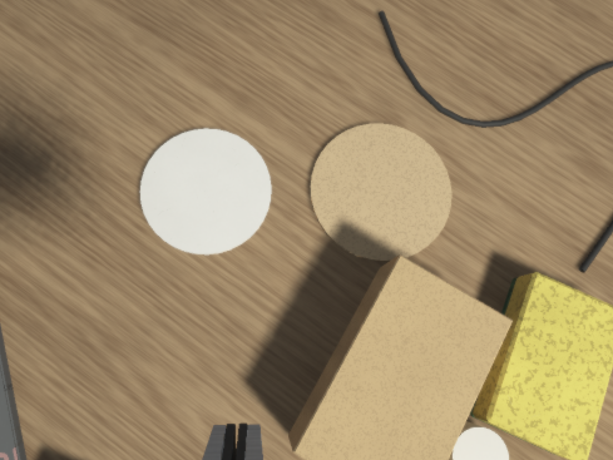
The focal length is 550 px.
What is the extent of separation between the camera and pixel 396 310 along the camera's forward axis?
0.302 m

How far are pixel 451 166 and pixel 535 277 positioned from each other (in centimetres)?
9.3

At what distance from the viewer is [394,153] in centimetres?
37.5

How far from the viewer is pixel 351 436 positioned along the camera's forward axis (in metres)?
0.287

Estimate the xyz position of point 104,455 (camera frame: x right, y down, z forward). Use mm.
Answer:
(-117, 131, 327)

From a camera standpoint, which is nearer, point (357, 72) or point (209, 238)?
point (209, 238)

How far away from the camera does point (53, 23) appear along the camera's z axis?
38.0cm

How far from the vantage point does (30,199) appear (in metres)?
0.353

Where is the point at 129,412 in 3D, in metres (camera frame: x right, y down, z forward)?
(-0.105, 0.108, 0.333)

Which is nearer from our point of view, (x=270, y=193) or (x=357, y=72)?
(x=270, y=193)

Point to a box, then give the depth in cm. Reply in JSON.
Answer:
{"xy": [399, 385], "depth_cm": 29.4}

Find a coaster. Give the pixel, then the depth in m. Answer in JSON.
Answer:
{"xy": [206, 191], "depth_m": 0.359}

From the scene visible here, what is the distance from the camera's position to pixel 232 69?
0.383 m

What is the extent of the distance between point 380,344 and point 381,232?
0.290 feet

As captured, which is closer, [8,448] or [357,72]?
[8,448]

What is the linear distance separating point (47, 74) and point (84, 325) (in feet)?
0.566

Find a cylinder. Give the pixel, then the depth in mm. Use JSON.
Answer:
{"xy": [479, 458], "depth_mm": 314}

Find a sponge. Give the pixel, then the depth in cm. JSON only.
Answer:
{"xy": [552, 366], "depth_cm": 32.7}

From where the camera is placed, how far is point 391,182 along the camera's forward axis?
371mm

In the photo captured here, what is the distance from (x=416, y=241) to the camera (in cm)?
36.4

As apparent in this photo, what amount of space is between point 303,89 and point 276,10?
2.57 inches
